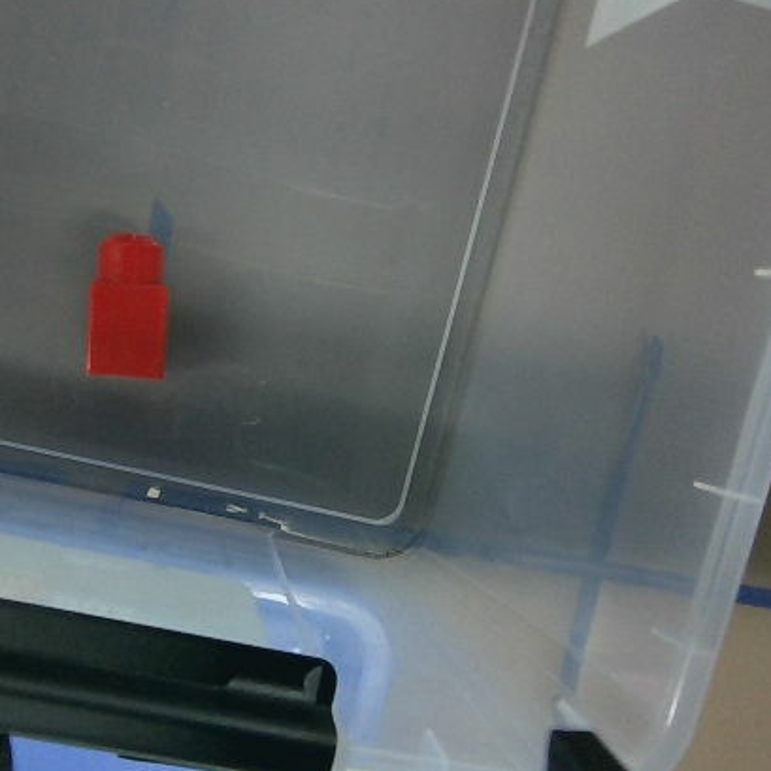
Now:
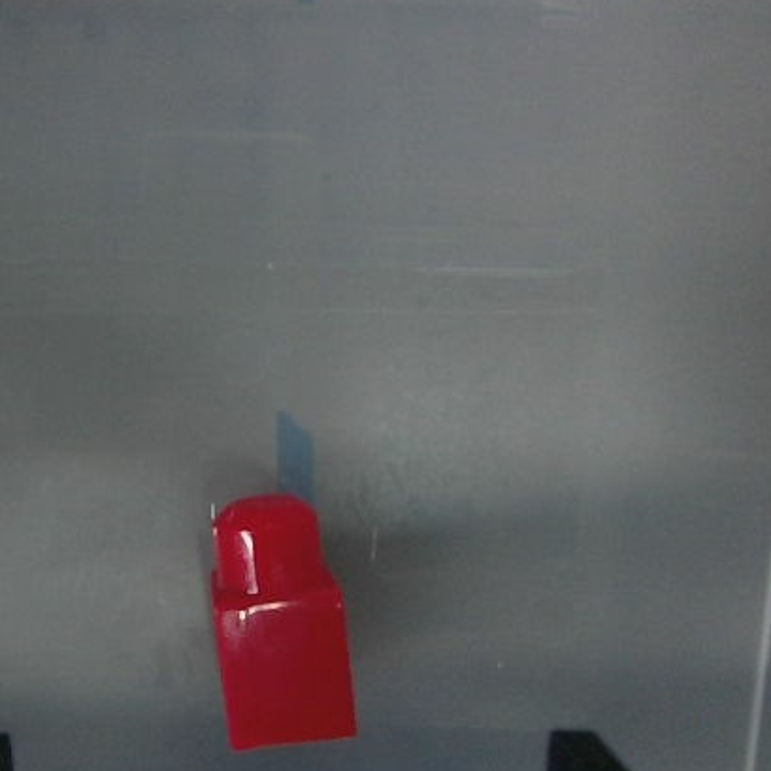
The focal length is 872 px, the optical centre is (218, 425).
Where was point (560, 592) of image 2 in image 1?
[308, 348]
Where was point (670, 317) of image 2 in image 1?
[401, 189]
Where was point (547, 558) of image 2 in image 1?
[304, 325]
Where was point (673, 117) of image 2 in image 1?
[422, 67]
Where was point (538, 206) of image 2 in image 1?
[333, 103]
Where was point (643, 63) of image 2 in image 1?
[409, 30]
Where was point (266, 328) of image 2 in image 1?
[156, 142]
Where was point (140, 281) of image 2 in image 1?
[82, 95]
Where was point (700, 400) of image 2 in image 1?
[411, 244]
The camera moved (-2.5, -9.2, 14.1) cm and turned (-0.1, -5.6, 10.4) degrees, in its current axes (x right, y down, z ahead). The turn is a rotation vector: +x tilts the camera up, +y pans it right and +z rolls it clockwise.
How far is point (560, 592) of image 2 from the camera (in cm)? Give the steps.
In image 1: (308, 348)
Lens distortion: small
Corrected for the turn = (308, 348) rotated by (0.1, 5.6, -10.4) degrees = (379, 322)
Shift in y = 322 − 592 = -270 px
Pixels from centre = 322 − 425 = -103 px
Depth = (focal length × move down − pixels from centre × move ahead) ÷ shift = (872 × (-9.2) − (-103) × 14.1) ÷ (-270) = (-8022.4 − (-1452.3)) ÷ (-270) = -6570.1 ÷ (-270) = 24.3 cm
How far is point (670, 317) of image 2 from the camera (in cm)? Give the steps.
In image 1: (401, 189)
Lens distortion: small
Corrected for the turn = (401, 189) rotated by (0.1, 5.6, -10.4) degrees = (444, 144)
Shift in x = 444 − 670 = -226 px
Pixels from centre = 444 − 218 = 226 px
Depth = (focal length × move right − pixels from centre × move ahead) ÷ shift = (872 × (-2.5) − 226 × 14.1) ÷ (-226) = (-2180 − 3186.6) ÷ (-226) = -5366.6 ÷ (-226) = 23.7 cm
